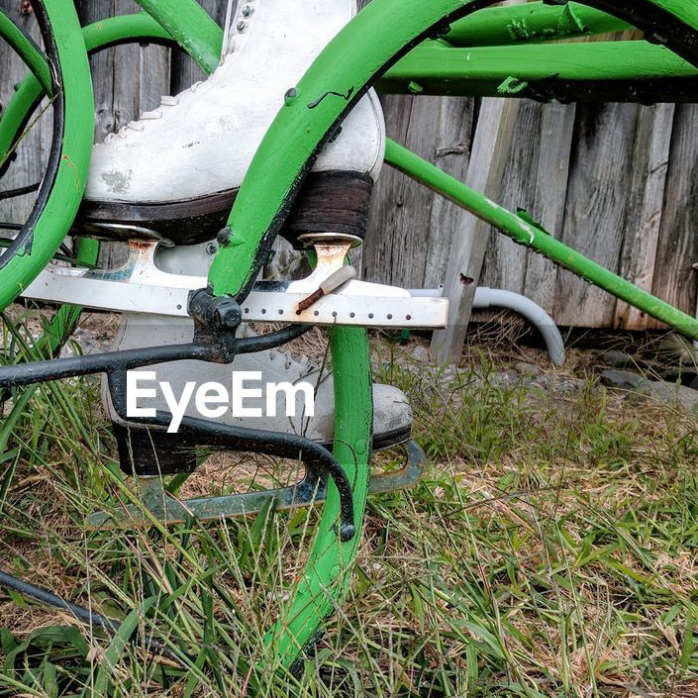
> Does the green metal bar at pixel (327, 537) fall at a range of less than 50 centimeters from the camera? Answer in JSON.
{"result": false}
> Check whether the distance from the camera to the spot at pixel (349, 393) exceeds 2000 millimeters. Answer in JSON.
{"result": false}
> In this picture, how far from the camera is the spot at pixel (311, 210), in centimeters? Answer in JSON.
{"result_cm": 107.3}
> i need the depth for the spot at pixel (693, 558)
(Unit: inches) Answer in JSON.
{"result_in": 55.2}
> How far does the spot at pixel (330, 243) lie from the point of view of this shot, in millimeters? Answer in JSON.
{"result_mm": 1079}
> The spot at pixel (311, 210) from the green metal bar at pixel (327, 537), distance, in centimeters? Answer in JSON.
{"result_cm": 28.9}
